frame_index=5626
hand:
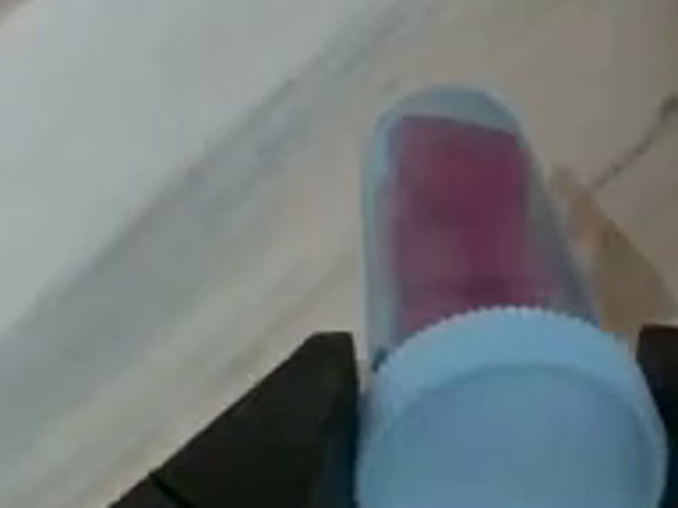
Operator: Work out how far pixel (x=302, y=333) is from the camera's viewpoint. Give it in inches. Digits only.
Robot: 9.1
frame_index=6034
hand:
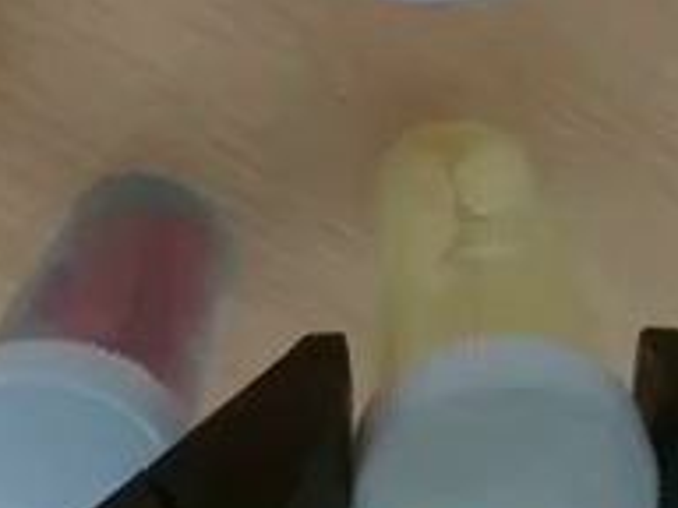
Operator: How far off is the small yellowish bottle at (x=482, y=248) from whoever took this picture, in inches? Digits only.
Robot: 4.6
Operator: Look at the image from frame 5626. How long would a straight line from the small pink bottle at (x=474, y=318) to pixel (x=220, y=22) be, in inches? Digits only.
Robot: 5.3
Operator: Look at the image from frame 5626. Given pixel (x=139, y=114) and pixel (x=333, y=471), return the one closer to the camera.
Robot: pixel (x=333, y=471)
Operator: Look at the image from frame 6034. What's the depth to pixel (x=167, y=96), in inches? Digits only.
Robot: 5.9
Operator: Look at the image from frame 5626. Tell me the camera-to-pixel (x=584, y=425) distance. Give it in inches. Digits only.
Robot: 3.4
